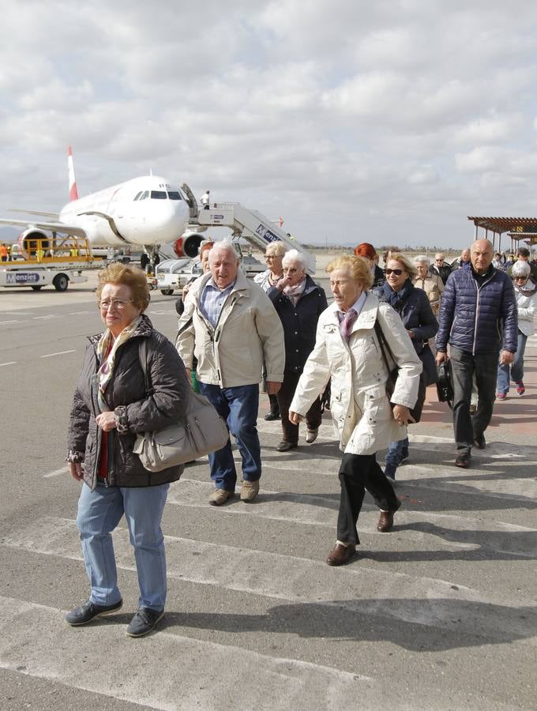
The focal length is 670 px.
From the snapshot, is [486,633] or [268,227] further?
[268,227]

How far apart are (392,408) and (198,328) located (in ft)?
5.69

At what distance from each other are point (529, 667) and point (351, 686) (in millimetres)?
809

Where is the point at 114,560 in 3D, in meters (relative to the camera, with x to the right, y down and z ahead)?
(-0.77, 1.02, 3.37)

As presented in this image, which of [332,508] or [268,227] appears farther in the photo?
[268,227]

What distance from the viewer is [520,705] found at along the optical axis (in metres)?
2.73

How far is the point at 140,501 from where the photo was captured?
315 cm

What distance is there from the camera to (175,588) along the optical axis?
12.2 feet

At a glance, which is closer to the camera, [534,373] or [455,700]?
[455,700]

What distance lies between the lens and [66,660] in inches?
120

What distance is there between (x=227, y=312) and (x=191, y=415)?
1.81 meters

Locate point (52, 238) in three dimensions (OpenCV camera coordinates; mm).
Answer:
(-9511, -5130, 29703)

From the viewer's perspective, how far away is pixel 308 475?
224 inches

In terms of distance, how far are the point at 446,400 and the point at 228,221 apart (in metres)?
26.6

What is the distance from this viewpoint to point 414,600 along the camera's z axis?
3.58m

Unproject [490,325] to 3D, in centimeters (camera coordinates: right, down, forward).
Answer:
(192, -26, 582)

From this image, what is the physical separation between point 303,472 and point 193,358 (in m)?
1.43

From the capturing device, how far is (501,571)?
3.92 meters

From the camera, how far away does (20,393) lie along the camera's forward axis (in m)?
9.01

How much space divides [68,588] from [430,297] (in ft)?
18.6

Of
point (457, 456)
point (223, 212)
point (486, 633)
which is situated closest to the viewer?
point (486, 633)

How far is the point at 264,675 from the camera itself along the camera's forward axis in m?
2.94

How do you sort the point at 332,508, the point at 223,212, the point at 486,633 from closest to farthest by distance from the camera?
the point at 486,633, the point at 332,508, the point at 223,212
